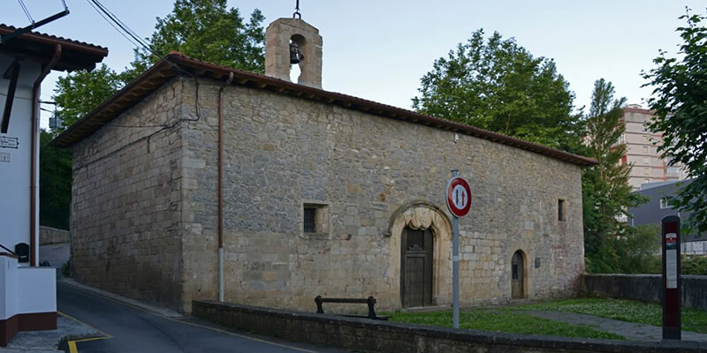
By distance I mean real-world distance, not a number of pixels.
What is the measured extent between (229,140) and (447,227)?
7799mm

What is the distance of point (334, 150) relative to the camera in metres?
16.0

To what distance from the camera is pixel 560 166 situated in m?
24.1

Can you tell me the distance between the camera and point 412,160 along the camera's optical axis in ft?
58.7

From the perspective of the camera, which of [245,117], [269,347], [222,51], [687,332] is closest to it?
[269,347]

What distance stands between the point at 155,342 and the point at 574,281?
1901 cm

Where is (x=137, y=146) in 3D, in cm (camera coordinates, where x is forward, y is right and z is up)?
(1532, -530, 73)

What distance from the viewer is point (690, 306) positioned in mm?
17016

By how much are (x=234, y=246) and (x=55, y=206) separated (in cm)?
2579

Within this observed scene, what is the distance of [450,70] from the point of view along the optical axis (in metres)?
36.0

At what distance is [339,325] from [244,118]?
21.8 ft

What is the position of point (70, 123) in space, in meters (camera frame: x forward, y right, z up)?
(26.41, -11.98, 2.26)

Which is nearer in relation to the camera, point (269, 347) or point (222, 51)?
point (269, 347)

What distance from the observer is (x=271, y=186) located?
14484 mm

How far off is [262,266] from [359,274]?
3102 millimetres

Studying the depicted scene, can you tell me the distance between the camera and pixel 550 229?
23312 mm

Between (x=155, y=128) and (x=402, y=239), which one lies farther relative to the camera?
(x=402, y=239)

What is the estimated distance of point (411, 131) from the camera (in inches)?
709

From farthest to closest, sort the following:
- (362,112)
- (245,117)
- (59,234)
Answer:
(59,234) > (362,112) > (245,117)

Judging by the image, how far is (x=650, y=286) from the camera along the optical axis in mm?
19953

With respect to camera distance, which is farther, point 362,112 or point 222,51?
point 222,51

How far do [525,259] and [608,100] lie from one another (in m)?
22.0

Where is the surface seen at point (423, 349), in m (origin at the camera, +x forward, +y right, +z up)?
(7.82, 0.88, -2.17)
